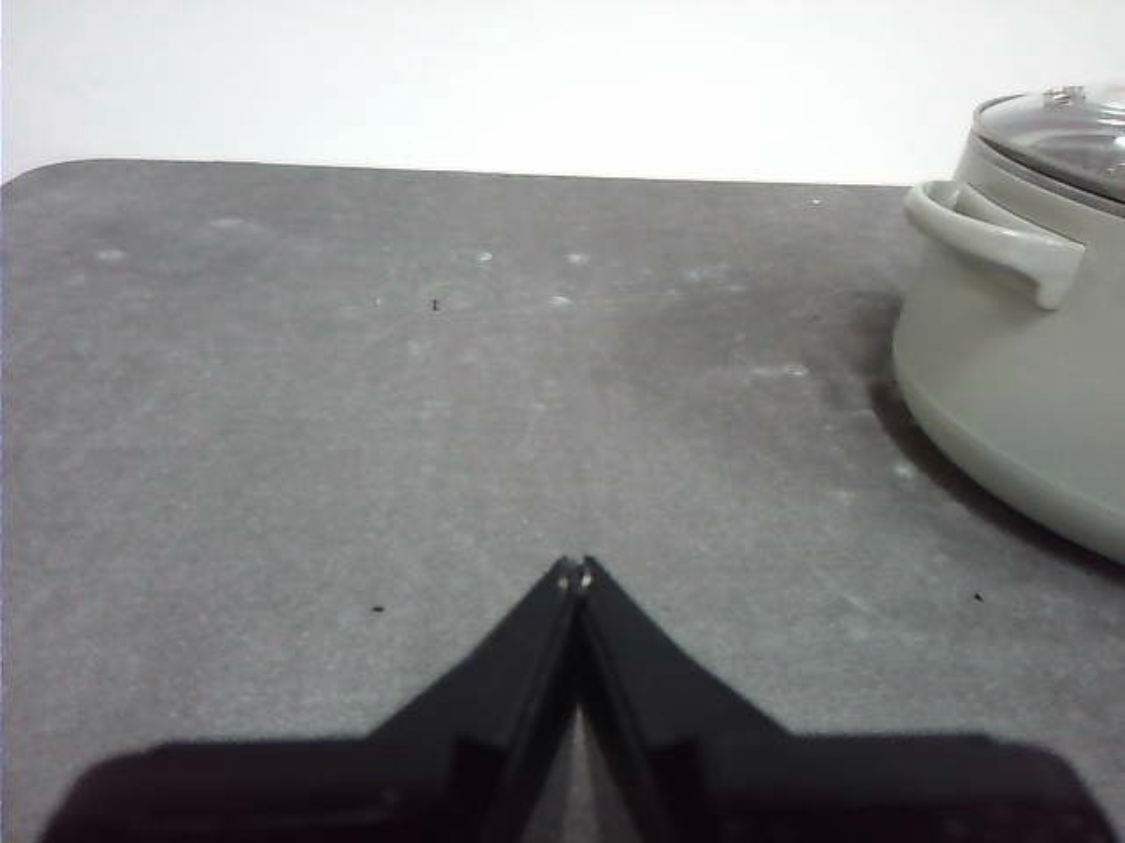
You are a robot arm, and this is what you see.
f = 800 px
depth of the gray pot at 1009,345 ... 0.304 metres
